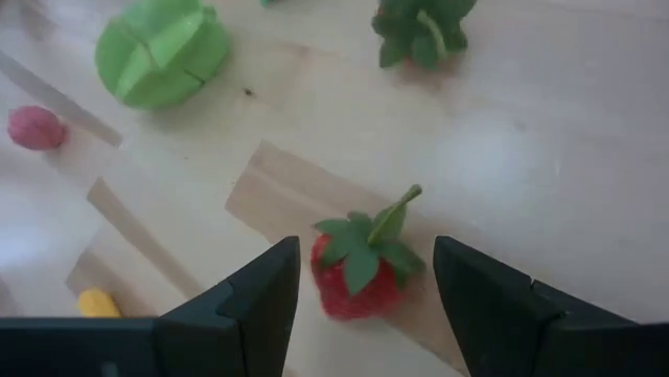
<question>Which side of the fingers is the red strawberry @ column 361, row 274 on, and how far over?</question>
<answer>Left by 4 millimetres</answer>
